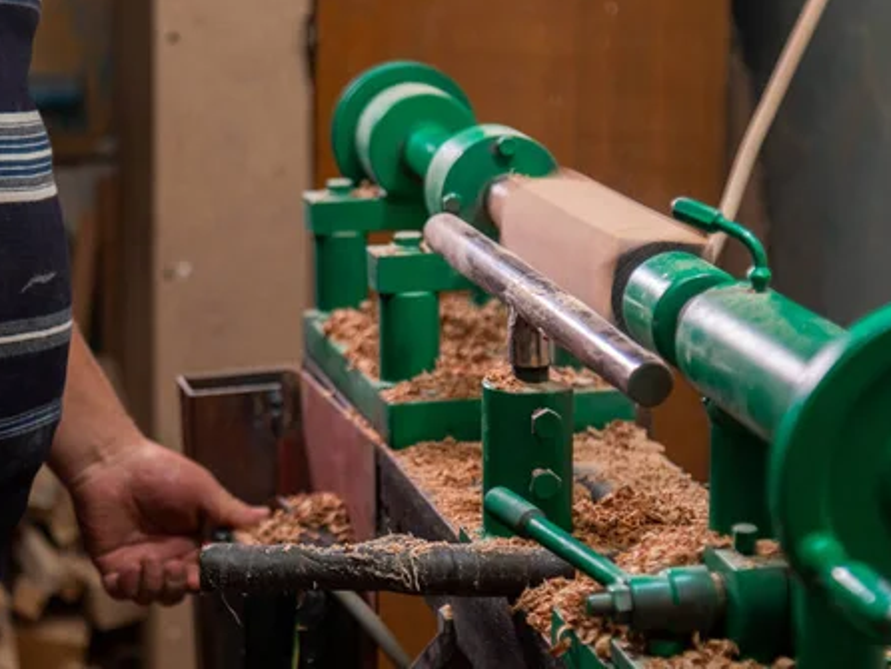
depth of the wooden workpiece
Round it. Answer: 7 ft.
Can you tell how far the metal cylinder at pixel <376, 570> is from the camera? Round it. Answer: 6 ft.
depth from camera for the green lever at pixel <550, 536>
Round it. Answer: 6 ft.
Of the spot at pixel <640, 318> and the spot at pixel <810, 490>, which sits deeper in the scene? Answer: The spot at pixel <640, 318>.
Estimate the camera's range to the spot at pixel <770, 332>. Round it. Answer: 6 ft.
camera to the spot at pixel <750, 500> distance pls
Round it. Answer: 6 ft.
What distance separates the metal cylinder at pixel <376, 570> from the wooden workpiece at pixel <584, 232>? Round it. Answer: 1 ft.
